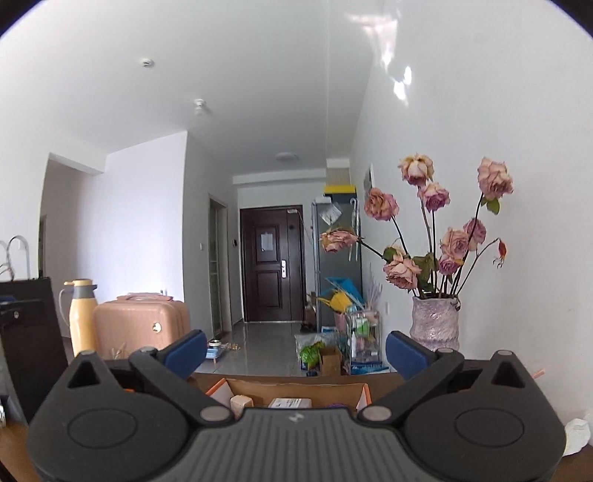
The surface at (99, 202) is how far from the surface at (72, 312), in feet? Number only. 10.0
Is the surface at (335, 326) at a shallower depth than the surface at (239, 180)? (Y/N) Y
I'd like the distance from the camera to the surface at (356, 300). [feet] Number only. 8.2
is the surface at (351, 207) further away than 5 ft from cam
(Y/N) Y
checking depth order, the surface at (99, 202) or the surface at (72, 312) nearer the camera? surface at (72, 312)
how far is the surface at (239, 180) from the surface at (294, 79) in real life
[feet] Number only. 9.3
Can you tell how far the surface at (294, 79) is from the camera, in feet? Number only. 6.5
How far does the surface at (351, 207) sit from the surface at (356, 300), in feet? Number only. 3.9
